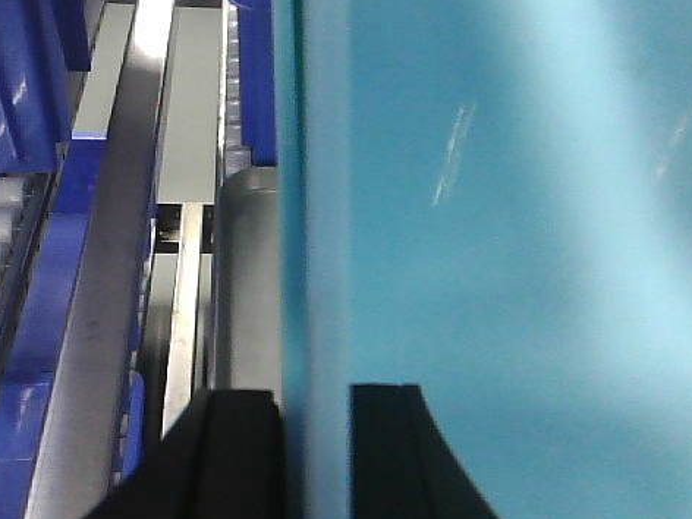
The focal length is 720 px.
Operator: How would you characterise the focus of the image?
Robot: Somewhat soft and blurry
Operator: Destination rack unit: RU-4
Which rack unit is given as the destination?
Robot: RU-4
Operator: Depth-wise, which is further back, the spot at 406,392 or the pale blue bin at 544,198?
Robot: pale blue bin at 544,198
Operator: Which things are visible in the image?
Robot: A light blue object with a raised edge, metal rails, dark blue plastic parts and black gripper fingers are visible.
Operator: Camera-to-spot at 497,468 range? Give it in millimetres.
Robot: 216
Operator: How much distance separates the camera from the spot at 46,437? Give it in millimetres.
Robot: 394
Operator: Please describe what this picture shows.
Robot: A close view shows a smooth light blue surface with a raised edge beside metal rails and dark blue parts, with black gripper fingers at the bottom.
Operator: Which of the two, the spot at 465,462 or the spot at 392,398, is further from the camera?
Robot: spot at 465,462
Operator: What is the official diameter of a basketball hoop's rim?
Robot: 18 inches (about 45.7 cm)
